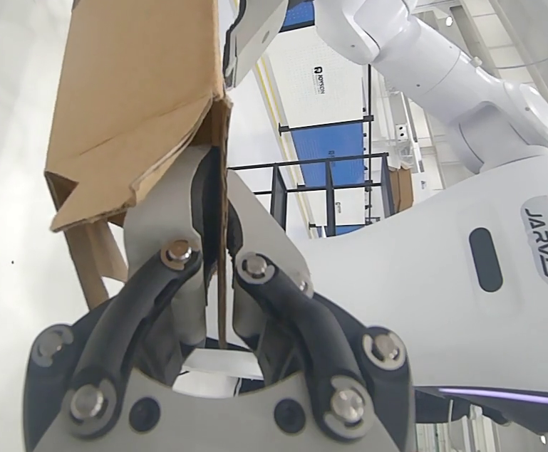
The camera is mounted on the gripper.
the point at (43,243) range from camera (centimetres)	28.3
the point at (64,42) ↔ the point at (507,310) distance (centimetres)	51.3
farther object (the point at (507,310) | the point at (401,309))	point at (401,309)
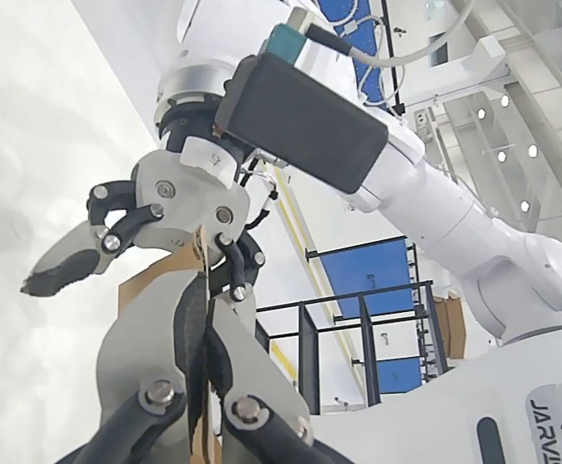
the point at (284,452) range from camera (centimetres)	7.3
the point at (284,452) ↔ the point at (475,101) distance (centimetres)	661.6
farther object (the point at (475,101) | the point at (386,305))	point at (475,101)
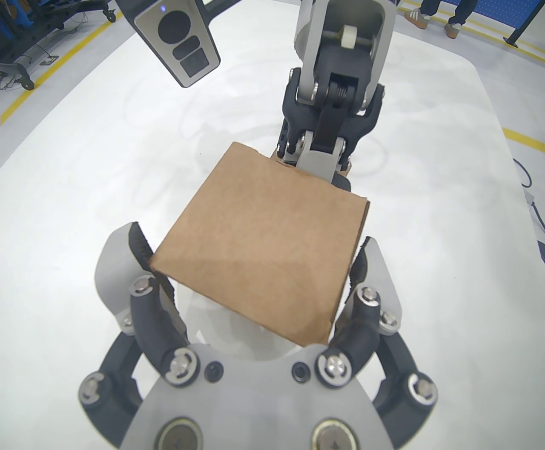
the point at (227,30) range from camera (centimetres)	31.7
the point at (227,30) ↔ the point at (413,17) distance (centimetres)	254.1
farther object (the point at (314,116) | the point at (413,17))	point at (413,17)
